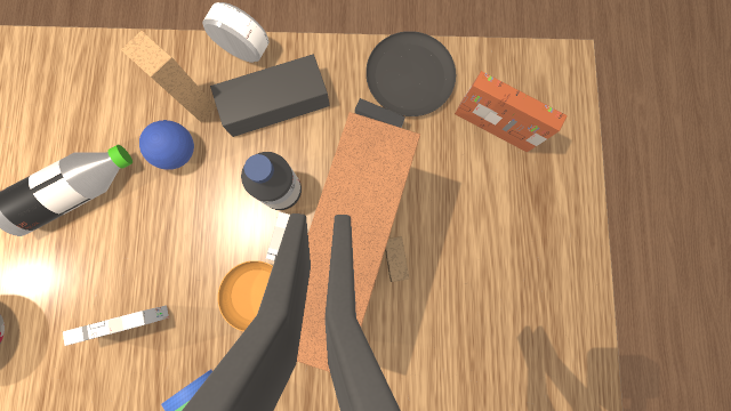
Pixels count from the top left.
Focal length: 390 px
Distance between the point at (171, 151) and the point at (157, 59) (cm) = 11.9
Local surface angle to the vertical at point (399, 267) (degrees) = 90
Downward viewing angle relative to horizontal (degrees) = 82
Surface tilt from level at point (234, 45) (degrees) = 90
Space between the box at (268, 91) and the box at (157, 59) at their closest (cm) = 0.9
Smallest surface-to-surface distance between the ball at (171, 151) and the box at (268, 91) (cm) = 4.8
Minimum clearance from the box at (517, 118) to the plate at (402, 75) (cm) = 1.9
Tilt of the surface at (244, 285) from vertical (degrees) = 90
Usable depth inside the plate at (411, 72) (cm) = 1.1
